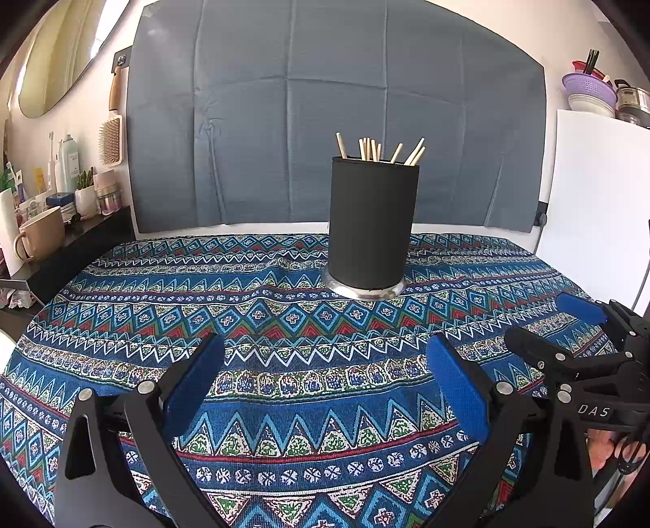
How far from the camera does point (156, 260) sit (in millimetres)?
369

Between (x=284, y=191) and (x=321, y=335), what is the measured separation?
352 millimetres

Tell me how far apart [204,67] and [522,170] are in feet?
2.87

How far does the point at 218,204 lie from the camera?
498 millimetres

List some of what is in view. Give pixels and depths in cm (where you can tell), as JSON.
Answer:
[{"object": "blue patterned cloth", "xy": [284, 325], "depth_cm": 25.7}, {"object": "white panel", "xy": [601, 203]}, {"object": "black holder", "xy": [373, 221], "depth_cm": 27.0}, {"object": "dark shelf", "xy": [94, 228]}, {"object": "grey fabric panel", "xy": [325, 102], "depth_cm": 42.6}, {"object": "mug", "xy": [41, 238]}]

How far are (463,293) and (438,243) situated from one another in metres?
0.20

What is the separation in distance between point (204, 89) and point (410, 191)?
453 mm

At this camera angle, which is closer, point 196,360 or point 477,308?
point 196,360

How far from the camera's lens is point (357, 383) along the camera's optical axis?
194 mm

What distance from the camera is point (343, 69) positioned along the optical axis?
1.296 ft

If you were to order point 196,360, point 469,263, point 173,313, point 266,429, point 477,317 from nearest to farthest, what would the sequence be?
point 196,360 → point 266,429 → point 173,313 → point 477,317 → point 469,263

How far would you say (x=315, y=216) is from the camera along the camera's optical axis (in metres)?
0.54

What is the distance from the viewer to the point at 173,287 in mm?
303

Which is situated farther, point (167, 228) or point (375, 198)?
point (167, 228)

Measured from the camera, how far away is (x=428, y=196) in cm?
54.8

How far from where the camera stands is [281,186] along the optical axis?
500 millimetres

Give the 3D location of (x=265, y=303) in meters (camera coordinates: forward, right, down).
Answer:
(0.278, -0.067, 0.044)

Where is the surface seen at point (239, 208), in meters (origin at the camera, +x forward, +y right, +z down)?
(0.508, -0.180, -0.121)
